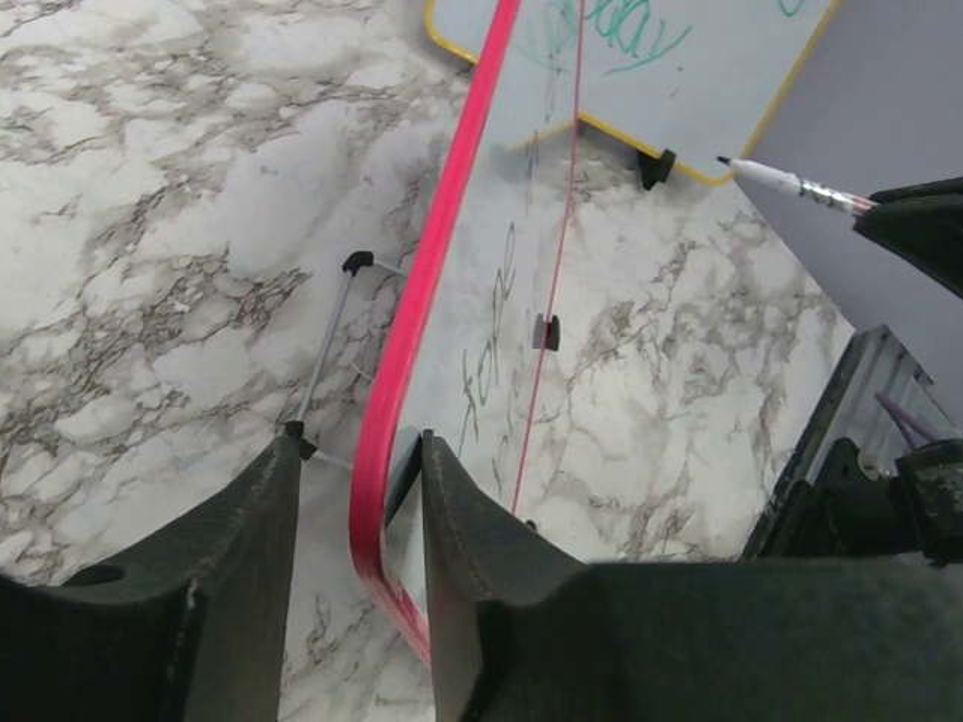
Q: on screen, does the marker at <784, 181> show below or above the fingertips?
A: The marker at <784, 181> appears above the fingertips in the camera image.
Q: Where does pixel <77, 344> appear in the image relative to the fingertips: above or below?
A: Pixel <77, 344> appears above the fingertips in the image.
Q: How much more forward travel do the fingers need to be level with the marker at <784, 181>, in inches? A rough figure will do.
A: 8 in along the approach axis.
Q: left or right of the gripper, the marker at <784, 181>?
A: Right, no doubt.
